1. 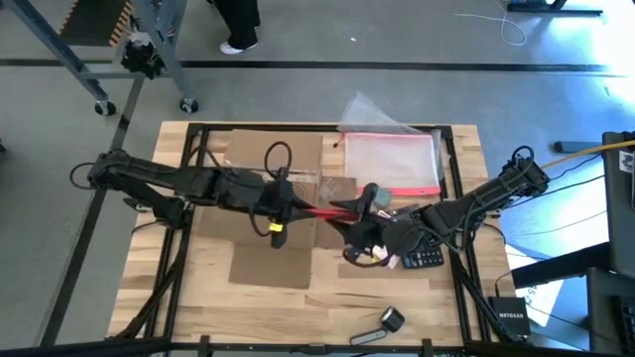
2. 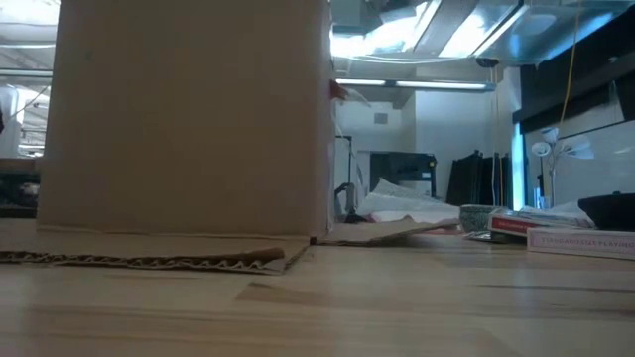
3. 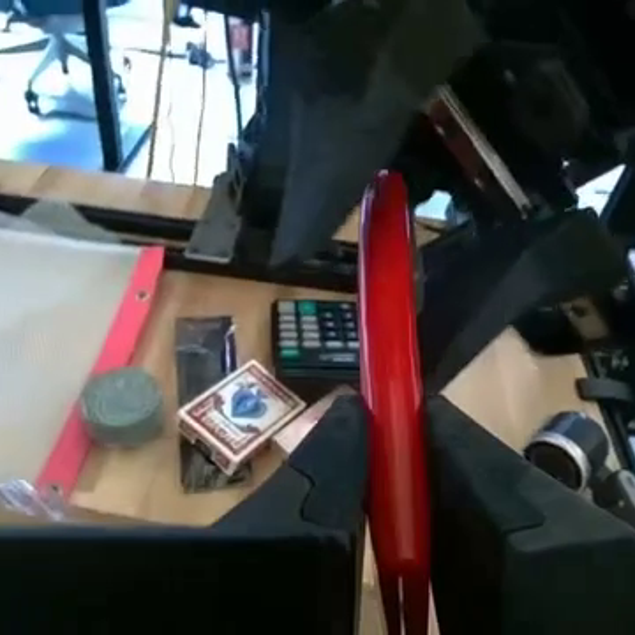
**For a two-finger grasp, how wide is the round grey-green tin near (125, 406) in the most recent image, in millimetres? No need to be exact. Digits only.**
65

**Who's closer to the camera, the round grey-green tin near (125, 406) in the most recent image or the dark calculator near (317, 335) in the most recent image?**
round grey-green tin

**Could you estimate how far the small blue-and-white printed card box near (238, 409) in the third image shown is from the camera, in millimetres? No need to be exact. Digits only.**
491

